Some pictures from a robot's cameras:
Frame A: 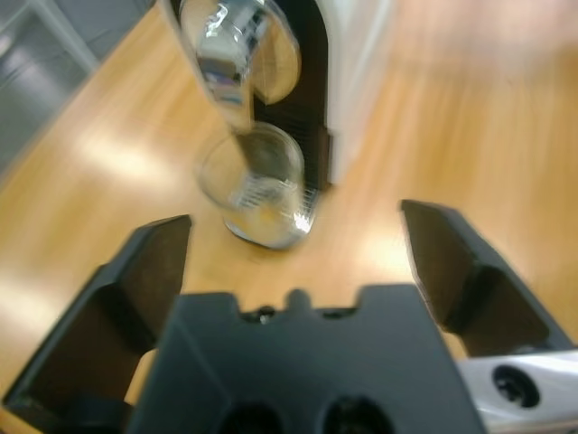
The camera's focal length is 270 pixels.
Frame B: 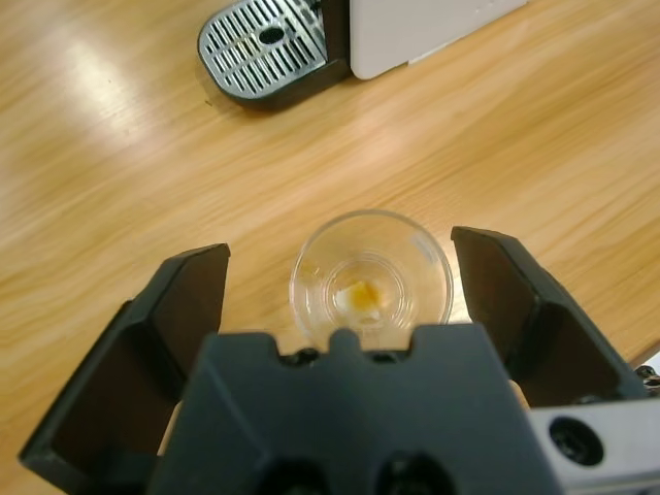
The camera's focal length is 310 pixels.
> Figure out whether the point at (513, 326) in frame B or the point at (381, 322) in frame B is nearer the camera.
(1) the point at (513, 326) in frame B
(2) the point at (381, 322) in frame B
1
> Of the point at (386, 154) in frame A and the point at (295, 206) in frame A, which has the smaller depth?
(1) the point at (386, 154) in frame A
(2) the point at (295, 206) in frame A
2
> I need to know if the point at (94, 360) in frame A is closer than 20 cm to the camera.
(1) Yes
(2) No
1
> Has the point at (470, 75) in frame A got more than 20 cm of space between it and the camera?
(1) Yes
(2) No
1
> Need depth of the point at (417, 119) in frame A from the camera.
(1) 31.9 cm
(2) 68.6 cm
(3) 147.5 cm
1
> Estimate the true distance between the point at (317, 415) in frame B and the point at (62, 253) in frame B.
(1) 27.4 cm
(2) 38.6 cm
1
